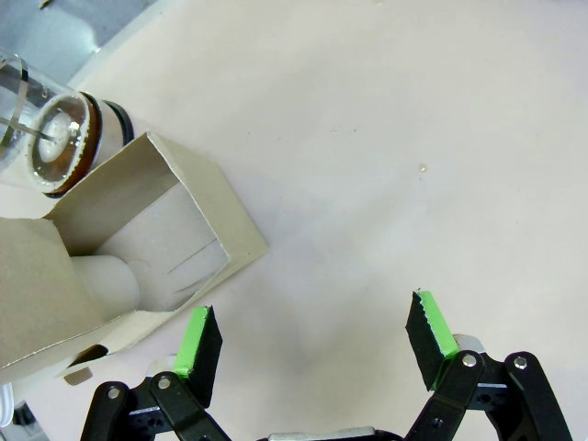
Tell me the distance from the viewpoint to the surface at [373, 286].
About 23.1 cm from the camera.
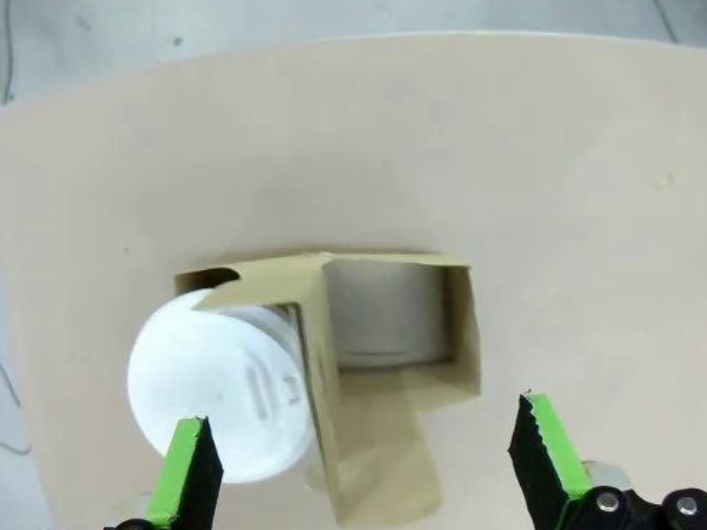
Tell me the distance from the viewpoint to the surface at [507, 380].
About 39.5 cm from the camera.
